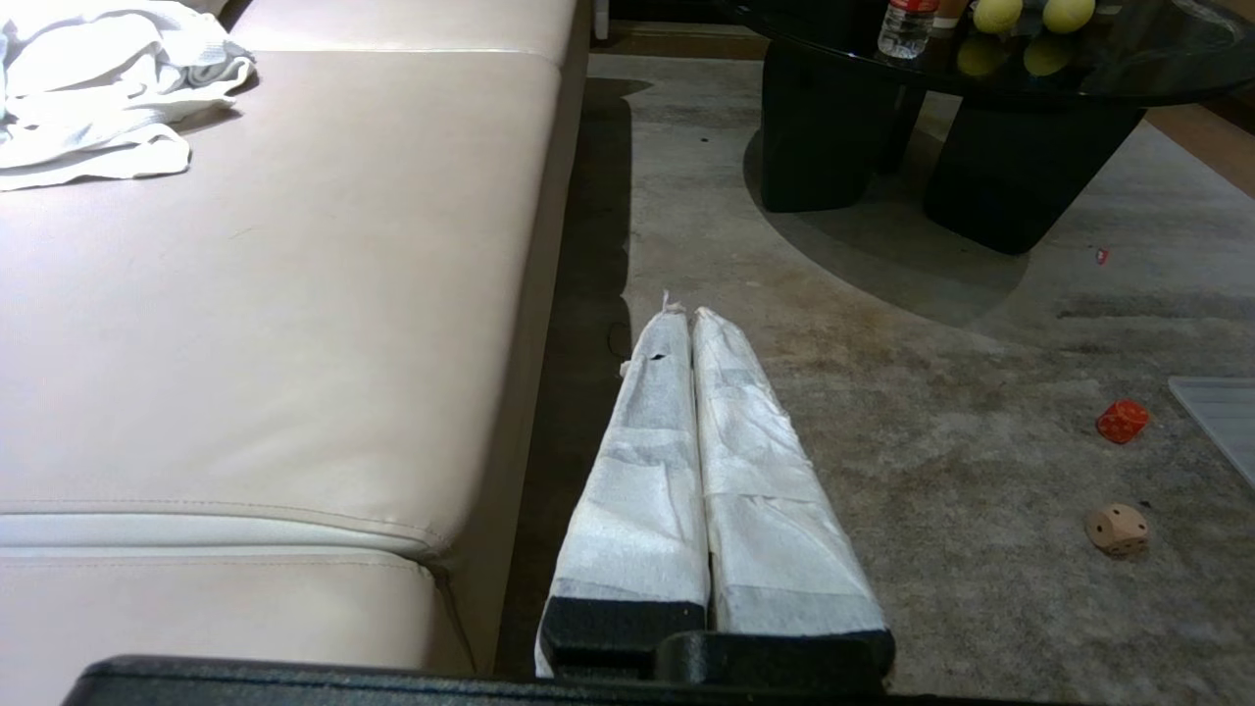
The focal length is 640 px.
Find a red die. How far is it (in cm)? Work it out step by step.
Position in the image: (1123, 421)
Endpoints: (1105, 439), (1139, 404)
Span in the image = √((1139 − 1105)² + (439 − 404)²) = 49 px
Actual span ≈ 6.9 cm
Depth = focal length × actual span / span in the image = 640 × 6.9 / 49 = 90.1 cm
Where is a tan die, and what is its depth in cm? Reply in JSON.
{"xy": [1118, 530], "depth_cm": 81.8}
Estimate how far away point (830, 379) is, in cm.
105.5
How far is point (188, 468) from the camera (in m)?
0.377
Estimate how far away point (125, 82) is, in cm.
68.3
